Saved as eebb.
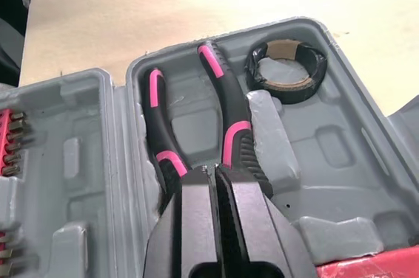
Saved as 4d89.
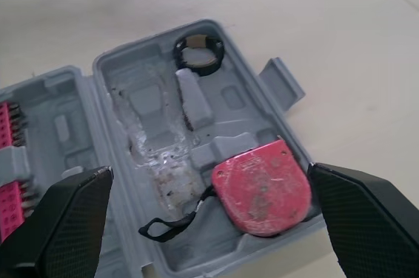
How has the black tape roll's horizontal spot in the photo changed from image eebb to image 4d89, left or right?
left

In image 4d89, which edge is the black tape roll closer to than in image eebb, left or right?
left

